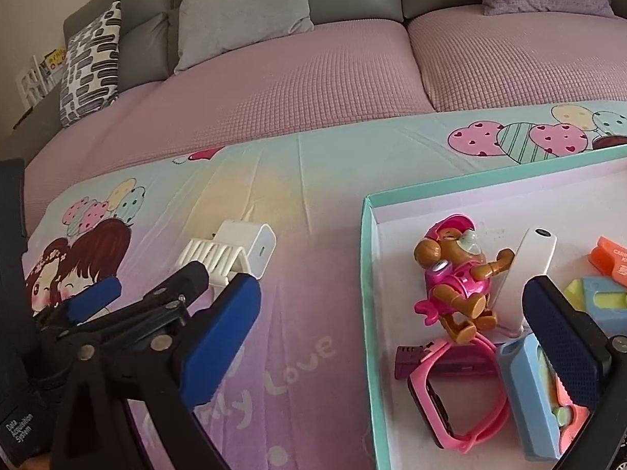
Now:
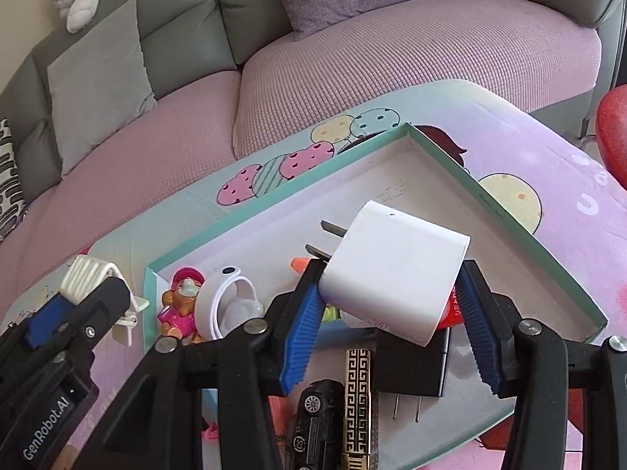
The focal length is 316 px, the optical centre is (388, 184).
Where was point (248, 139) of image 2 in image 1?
[453, 93]
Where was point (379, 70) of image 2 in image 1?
[593, 74]
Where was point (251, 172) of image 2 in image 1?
[490, 129]
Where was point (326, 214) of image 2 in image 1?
[600, 200]
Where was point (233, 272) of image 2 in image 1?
[549, 237]
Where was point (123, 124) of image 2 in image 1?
[268, 37]
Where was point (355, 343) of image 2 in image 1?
out of view
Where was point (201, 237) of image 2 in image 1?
[464, 182]
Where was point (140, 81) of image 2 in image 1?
[299, 0]
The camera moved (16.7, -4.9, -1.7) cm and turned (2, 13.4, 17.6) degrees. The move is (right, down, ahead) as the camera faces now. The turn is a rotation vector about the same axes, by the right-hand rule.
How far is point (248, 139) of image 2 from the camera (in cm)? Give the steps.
In image 1: (453, 93)
Lens distortion: too large to triangulate
Depth by eye ~ 44.7 cm
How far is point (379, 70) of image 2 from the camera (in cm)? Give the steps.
In image 1: (593, 74)
Lens distortion: too large to triangulate
Depth by eye ~ 46.8 cm
